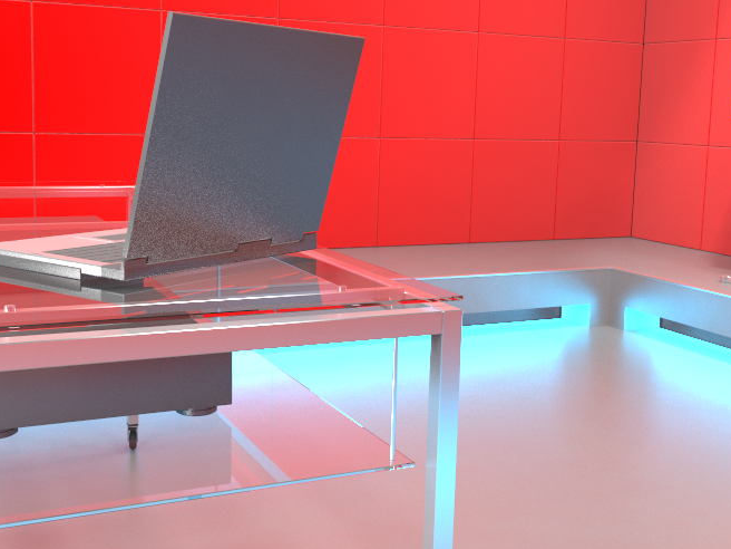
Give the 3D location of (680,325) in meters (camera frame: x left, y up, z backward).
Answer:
(-1.30, -0.21, -4.09)

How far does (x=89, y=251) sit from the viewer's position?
3.82 ft

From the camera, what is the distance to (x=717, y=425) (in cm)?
289

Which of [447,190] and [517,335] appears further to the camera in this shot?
[447,190]

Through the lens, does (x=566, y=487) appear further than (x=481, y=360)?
No

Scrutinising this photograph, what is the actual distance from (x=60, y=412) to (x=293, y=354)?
93.2 inches

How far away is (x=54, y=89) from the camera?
12.6 ft

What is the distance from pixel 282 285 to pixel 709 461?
185 centimetres

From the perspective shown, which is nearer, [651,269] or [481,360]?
[481,360]

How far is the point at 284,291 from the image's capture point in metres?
1.06

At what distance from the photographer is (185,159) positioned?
1061 mm

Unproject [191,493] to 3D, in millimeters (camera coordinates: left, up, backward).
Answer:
(183, -230, -1048)

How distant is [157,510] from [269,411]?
971 mm

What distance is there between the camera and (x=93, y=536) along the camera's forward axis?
2.05 metres

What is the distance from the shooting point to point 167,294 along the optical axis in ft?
3.36

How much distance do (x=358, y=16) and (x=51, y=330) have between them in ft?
10.6

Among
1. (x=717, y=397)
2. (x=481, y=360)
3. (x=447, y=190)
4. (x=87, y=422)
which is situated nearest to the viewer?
(x=87, y=422)

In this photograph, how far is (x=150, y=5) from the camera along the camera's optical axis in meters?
3.93

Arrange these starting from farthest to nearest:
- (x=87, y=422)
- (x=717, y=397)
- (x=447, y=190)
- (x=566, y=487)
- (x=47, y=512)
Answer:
(x=447, y=190), (x=717, y=397), (x=566, y=487), (x=87, y=422), (x=47, y=512)

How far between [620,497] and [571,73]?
299 centimetres

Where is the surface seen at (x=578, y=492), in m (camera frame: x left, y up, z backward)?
(-0.50, -0.51, -2.35)

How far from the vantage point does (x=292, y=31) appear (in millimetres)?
1123

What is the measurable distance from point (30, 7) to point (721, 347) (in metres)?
2.97
